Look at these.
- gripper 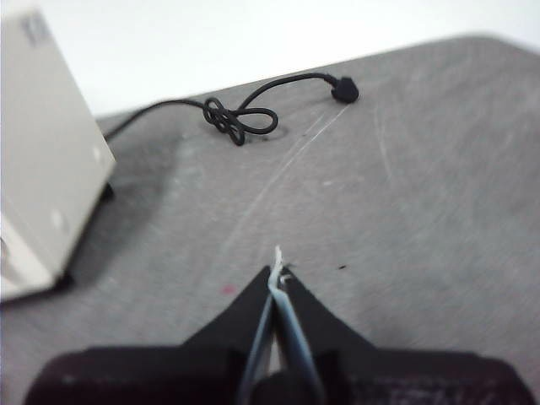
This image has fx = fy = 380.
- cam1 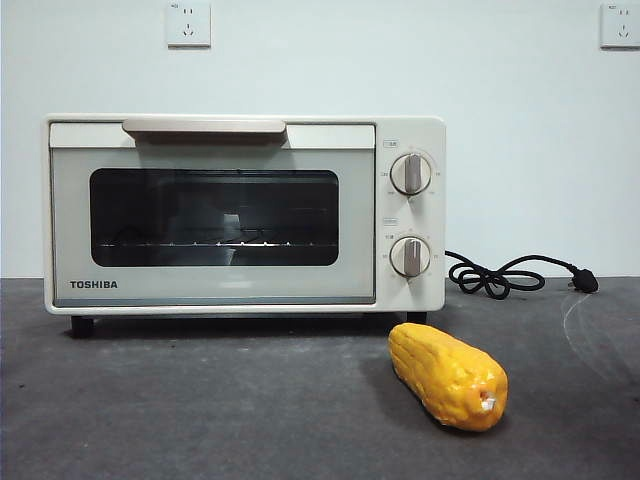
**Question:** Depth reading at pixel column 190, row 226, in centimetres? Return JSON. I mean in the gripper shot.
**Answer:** {"result_cm": 37.1}

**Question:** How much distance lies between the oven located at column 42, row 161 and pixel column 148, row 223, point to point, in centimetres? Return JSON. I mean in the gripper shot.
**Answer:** {"result_cm": 11.1}

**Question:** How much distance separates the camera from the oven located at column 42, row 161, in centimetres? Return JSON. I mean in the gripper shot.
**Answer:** {"result_cm": 31.8}

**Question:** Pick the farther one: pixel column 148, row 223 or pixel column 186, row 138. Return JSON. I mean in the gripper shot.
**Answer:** {"result": "pixel column 186, row 138"}

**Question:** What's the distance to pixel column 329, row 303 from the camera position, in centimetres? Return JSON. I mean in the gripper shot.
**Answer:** {"result_cm": 26.2}

